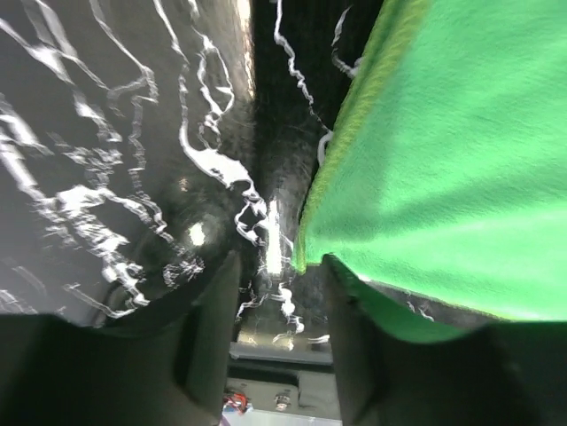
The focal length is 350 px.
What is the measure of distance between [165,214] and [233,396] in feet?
0.87

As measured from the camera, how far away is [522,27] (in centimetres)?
9.3

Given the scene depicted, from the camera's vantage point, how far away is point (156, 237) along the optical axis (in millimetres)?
187

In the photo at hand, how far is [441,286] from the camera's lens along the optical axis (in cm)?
16.9

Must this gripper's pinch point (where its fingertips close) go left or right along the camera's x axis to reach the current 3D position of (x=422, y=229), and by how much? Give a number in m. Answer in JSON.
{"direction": "right", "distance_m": 0.061}

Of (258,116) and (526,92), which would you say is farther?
(258,116)

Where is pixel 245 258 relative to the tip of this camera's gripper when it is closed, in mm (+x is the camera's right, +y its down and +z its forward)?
(-20, 4, 42)

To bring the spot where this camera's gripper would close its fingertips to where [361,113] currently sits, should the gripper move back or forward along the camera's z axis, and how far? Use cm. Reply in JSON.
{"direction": "back", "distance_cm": 3.1}

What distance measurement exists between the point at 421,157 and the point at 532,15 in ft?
0.17

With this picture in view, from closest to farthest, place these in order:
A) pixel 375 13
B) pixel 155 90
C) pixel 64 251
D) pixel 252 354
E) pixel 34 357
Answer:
pixel 34 357 → pixel 375 13 → pixel 155 90 → pixel 64 251 → pixel 252 354

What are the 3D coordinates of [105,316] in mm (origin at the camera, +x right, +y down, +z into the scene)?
(-140, 78, 269)

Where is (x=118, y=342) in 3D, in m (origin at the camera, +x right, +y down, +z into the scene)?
(-0.022, 0.016, 0.044)

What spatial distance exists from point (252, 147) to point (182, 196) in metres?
0.05

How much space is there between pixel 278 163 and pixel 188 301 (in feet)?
0.24

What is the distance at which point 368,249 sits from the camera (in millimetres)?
166

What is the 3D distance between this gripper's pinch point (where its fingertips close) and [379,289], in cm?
7.6

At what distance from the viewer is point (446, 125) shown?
0.381ft

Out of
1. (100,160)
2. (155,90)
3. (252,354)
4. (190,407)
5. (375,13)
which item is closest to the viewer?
(190,407)

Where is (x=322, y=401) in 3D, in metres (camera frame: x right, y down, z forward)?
(0.037, 0.183, 0.339)

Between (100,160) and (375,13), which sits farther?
(100,160)

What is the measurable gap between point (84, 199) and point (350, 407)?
158 millimetres

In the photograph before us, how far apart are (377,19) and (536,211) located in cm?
9.4

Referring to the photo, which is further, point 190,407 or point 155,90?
point 155,90

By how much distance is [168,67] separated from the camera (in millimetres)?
118

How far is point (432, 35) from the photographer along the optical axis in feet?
0.33

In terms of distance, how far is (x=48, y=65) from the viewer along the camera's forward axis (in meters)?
0.12

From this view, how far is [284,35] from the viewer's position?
0.347ft
